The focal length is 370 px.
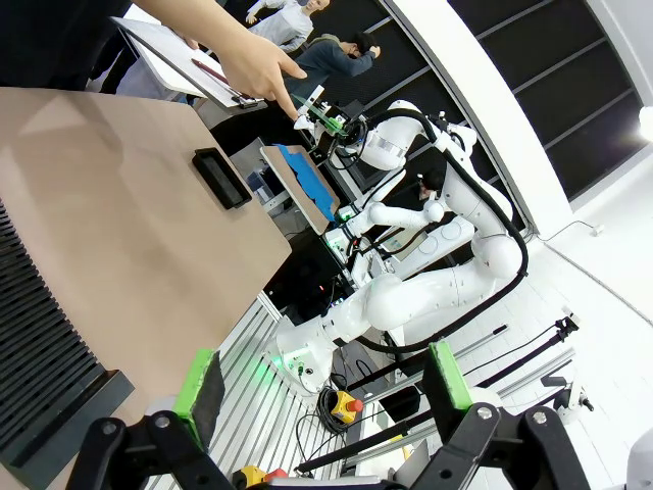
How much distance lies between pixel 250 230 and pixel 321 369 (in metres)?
0.446

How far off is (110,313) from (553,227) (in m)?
5.258

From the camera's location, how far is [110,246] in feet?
1.673

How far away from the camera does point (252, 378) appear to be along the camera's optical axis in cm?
87.2

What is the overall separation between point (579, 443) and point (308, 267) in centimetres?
210.4

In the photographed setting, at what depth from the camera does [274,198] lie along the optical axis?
205.1 cm

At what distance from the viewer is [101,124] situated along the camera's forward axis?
0.629 meters

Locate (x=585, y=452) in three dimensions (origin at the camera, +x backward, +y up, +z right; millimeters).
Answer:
(-1642, -1257, 1612)

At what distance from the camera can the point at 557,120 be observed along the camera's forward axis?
409.9 cm

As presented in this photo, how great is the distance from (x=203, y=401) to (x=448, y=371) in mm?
89

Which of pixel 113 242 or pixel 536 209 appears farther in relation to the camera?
pixel 536 209

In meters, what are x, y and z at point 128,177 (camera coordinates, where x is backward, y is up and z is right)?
(-0.634, 0.141, -0.382)

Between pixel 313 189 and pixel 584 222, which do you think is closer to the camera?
pixel 313 189

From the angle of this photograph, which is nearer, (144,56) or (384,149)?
(384,149)

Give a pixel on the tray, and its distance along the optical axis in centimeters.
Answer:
(218, 177), 97.8 centimeters

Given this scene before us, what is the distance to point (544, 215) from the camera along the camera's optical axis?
440.1cm

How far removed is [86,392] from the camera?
31.7cm

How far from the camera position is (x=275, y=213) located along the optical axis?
2.202 m

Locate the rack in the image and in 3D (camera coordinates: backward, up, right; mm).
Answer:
(41,347), at (-300, -103, -302)
